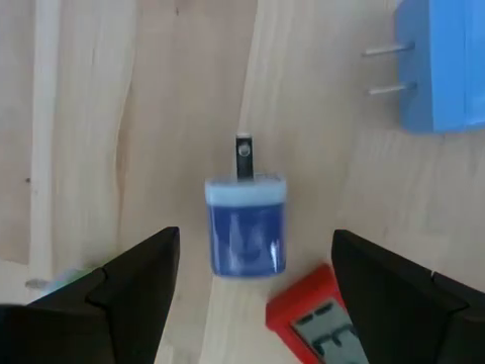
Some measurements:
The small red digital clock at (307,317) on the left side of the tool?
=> No
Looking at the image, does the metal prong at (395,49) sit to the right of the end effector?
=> Yes
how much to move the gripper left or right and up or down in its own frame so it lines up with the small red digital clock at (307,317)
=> Right: 0.9 in, down: 1.6 in
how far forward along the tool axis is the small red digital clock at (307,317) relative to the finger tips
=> About 0.4 in
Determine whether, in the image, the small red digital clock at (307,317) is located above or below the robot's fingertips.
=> Below
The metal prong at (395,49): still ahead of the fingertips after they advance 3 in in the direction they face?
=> No
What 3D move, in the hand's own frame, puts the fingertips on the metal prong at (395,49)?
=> Right: 2.0 in, up: 2.4 in, forward: 1.2 in
